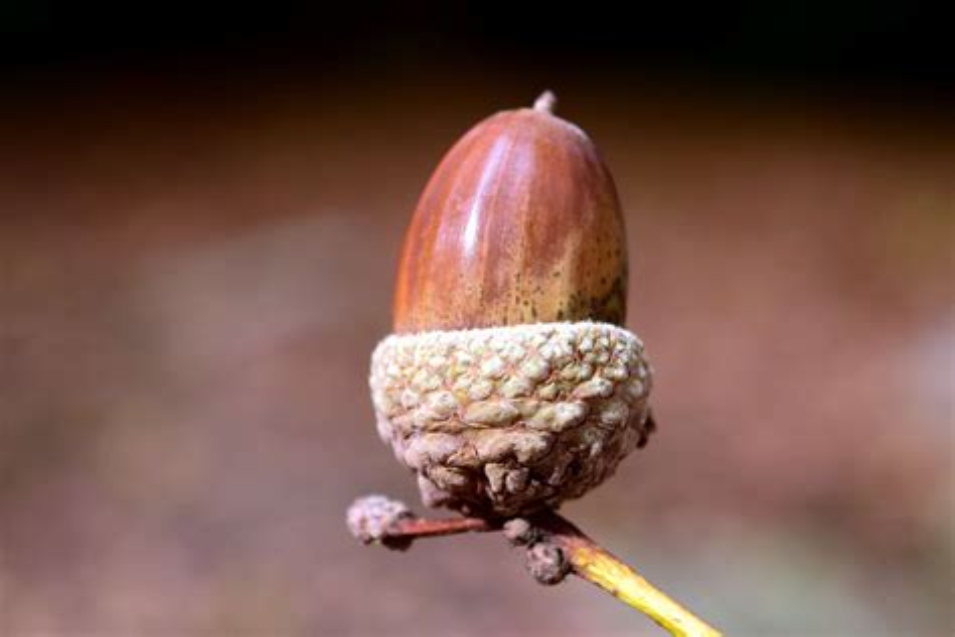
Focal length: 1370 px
Input: What's the grasp width for the acorn at pixel (512, 323)?
Output: 1.6 cm
Input: Jaw opening for the glossy acorn shell at pixel (514, 232)?
Output: 1.4 cm
Input: wondering how long the acorn cap at pixel (512, 412) is
Output: 1.7 cm
Input: How long is the acorn at pixel (512, 323) from one end to the other?
Output: 2.7 cm
